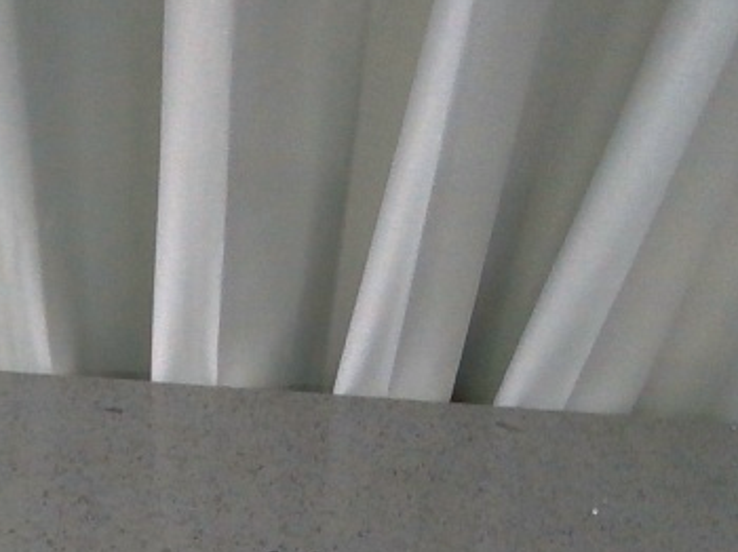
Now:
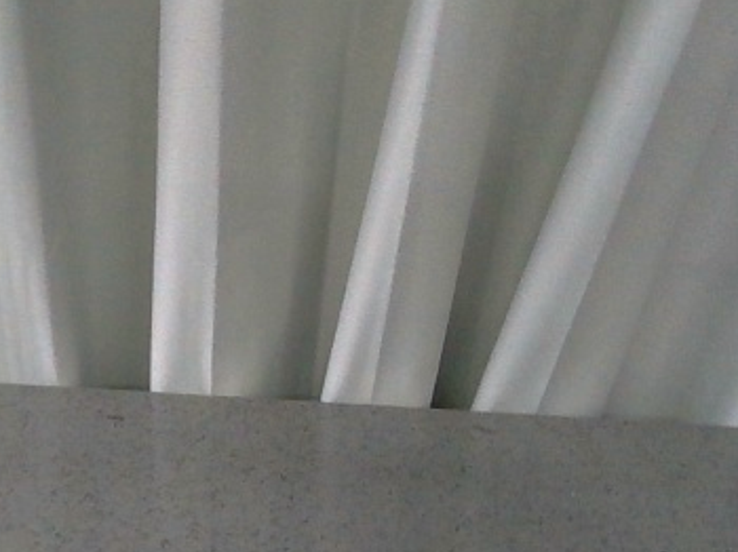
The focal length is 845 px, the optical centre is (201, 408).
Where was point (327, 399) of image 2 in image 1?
[341, 391]
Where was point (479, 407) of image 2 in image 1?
[503, 402]
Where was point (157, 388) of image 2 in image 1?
[158, 377]
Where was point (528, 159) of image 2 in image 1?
[565, 135]
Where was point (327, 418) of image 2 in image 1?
[341, 412]
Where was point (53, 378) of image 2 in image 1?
[47, 364]
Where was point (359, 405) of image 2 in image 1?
[375, 398]
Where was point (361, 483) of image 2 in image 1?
[377, 486]
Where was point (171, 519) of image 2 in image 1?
[172, 525]
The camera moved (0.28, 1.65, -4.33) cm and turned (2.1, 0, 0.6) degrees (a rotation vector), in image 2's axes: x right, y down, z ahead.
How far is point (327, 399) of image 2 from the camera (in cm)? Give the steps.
Match in image 1: (341, 391)
Lens distortion: small
With the camera's turn undone = (341, 391) rotated by (-2.1, 0, -0.6) degrees = (341, 421)
Shift in y = 421 - 399 = 22 px
Pixels from centre = 421 - 408 = 13 px
Depth = (focal length * move down - pixels from centre * move ahead) / shift = (845 * 1.65 - 13 * (-4.33)) / 22 = (1394.25 - (-56.29)) / 22 = 1450.54 / 22 = 65.9 cm
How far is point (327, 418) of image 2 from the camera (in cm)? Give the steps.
Match in image 1: (341, 412)
Lens distortion: small
With the camera's turn undone = (341, 412) rotated by (-2.1, 0, -0.6) degrees = (341, 442)
Shift in y = 442 - 418 = 24 px
Pixels from centre = 442 - 408 = 34 px
Depth = (focal length * move down - pixels from centre * move ahead) / shift = (845 * 1.65 - 34 * (-4.33)) / 24 = (1394.25 - (-147.22)) / 24 = 1541.47 / 24 = 64.2 cm
